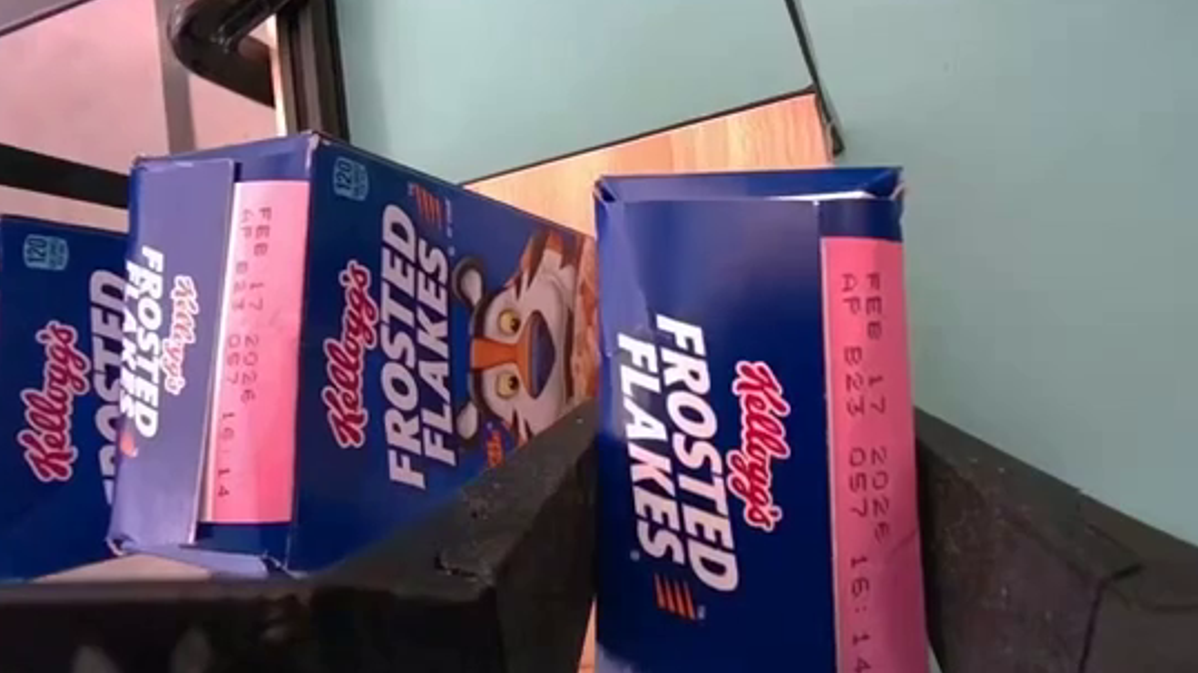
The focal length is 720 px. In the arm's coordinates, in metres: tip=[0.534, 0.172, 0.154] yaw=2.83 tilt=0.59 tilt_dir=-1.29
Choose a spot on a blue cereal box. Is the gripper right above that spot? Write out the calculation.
Blue cereal box: at (760, 562)
Where the gripper would land: (747, 431)
Error right in the picture: about 0.008 m
Error up in the picture: about -0.013 m
Picture right, in the arm's axes = (cos(yaw), sin(yaw)) = (cos(2.83), sin(2.83)) = (-0.952, 0.307)
Picture up, in the arm's axes = (-sin(yaw), cos(yaw)) = (-0.307, -0.952)
Move = error right * picture right + error up * picture up = 0.008 * (-0.952, 0.307) + (-0.013) * (-0.307, -0.952) = (-0.004, 0.015) m
Target = tip + move = (0.534, 0.172) + (-0.004, 0.015) = (0.530, 0.187) m
Length of the move = sqrt((-0.004)^2 + 0.015^2) = 0.016 m
Lined up (within 0.02 m)? 0.016 < 0.02, so yes
